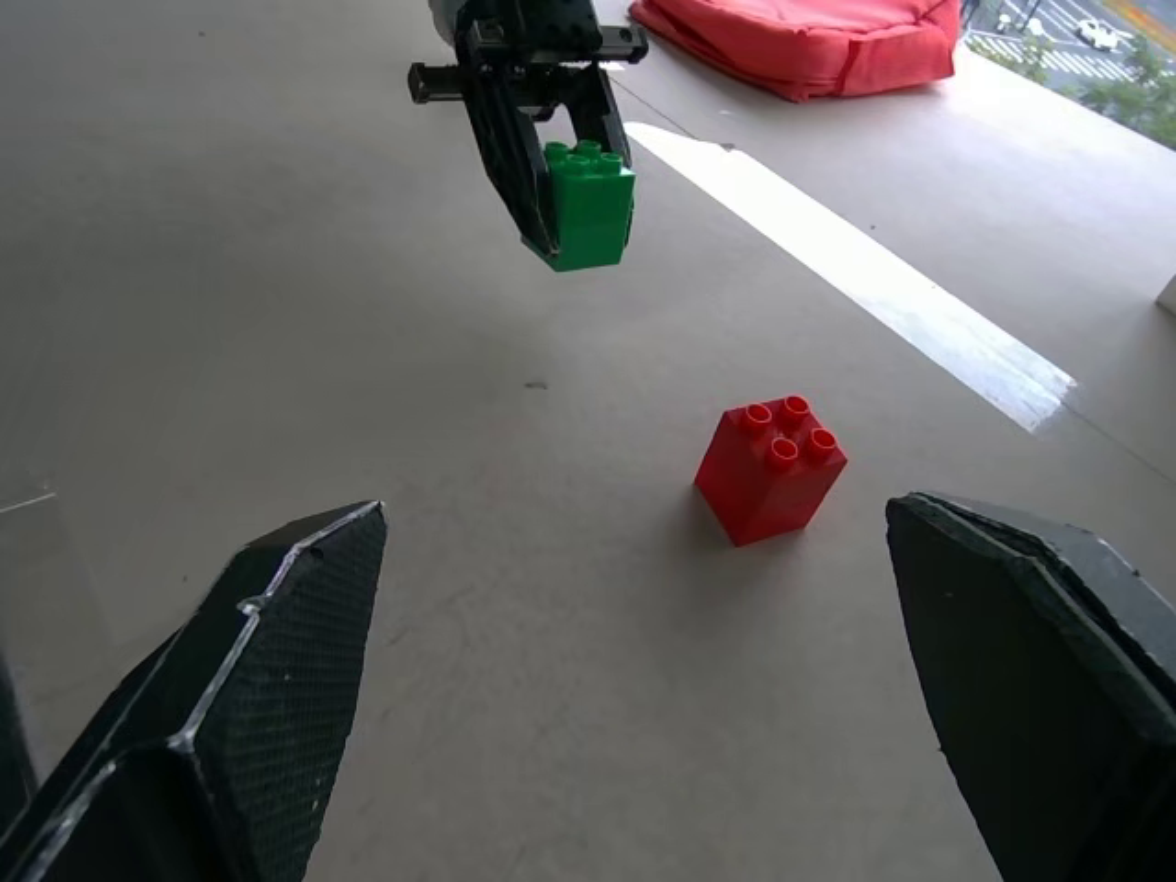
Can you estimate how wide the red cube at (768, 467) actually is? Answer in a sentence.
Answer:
The width across the red cube at (768, 467) works out to 46 mm.
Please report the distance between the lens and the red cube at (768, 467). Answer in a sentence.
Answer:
Along the camera's viewing axis, the red cube at (768, 467) is 220 mm out.
